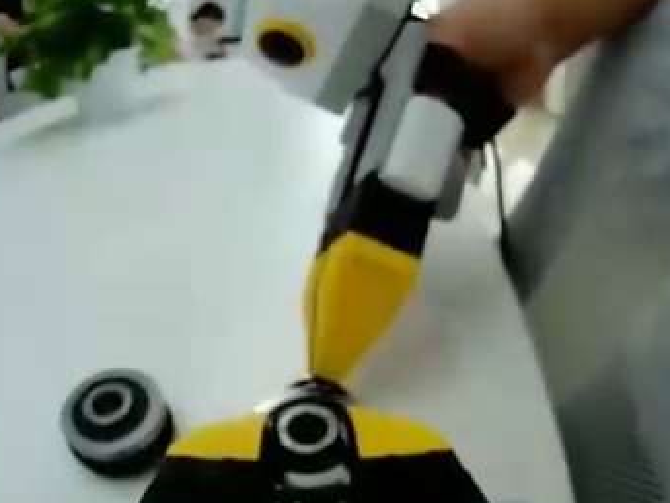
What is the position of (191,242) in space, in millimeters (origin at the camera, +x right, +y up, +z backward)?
(-95, 5, -266)

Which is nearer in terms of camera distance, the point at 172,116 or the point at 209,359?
the point at 209,359

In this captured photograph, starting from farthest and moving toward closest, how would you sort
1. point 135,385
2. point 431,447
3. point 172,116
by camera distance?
1. point 172,116
2. point 135,385
3. point 431,447

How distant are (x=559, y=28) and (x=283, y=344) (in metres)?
0.213

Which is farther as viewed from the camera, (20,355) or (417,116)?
(20,355)

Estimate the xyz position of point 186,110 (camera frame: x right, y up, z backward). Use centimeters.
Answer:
(-25.8, 24.6, -66.0)

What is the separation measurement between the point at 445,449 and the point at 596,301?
14.4 centimetres

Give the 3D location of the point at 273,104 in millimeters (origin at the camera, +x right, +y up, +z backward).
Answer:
(-100, 244, -652)

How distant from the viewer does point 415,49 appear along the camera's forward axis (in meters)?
0.138

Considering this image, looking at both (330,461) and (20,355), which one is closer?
(330,461)

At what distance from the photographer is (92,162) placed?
17.23 inches

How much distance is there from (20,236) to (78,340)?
0.570ft

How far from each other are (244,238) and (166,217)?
77 mm

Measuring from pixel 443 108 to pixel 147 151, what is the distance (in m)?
0.429

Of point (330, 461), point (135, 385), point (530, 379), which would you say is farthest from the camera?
point (530, 379)

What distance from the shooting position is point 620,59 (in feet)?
0.600

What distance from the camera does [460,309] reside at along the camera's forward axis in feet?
0.671

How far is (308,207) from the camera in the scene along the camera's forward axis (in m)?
0.308

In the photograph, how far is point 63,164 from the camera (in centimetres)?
43.7

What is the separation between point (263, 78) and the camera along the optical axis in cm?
93.9

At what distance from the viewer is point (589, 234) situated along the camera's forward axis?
20.0 cm

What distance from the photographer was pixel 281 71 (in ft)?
0.581

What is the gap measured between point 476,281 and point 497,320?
33 mm
